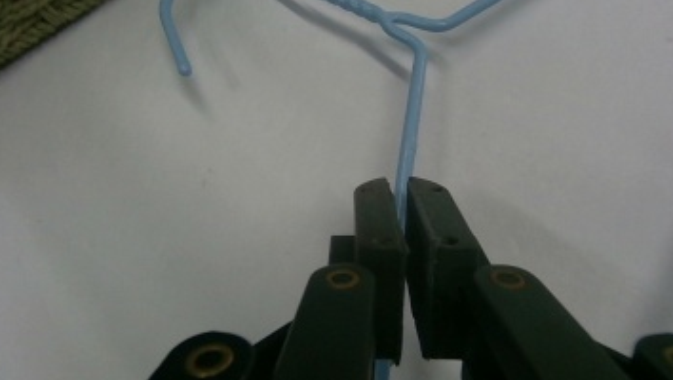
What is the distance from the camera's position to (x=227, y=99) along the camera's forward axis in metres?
0.155

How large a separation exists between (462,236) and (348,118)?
0.080 m

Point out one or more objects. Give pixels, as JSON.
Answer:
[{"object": "hanger", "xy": [413, 111]}]

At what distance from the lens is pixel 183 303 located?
13.1cm

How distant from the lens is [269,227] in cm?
13.5

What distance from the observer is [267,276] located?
5.09 inches

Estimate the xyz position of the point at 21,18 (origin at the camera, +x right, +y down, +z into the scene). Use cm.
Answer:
(-12.1, -6.6, 16.6)

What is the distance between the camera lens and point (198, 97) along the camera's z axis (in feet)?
0.515

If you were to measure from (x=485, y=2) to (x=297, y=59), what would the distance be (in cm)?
7.3

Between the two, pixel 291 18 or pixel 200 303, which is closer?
pixel 200 303

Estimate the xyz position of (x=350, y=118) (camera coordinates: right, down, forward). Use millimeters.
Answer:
(5, -25, 144)

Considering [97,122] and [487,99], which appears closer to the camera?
[487,99]

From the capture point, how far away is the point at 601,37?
5.50 inches

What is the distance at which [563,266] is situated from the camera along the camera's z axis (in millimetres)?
116

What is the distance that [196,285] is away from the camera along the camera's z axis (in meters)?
0.132

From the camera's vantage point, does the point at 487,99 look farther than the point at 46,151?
No

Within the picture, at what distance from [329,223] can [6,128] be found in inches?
5.27

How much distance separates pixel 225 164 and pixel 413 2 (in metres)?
0.093
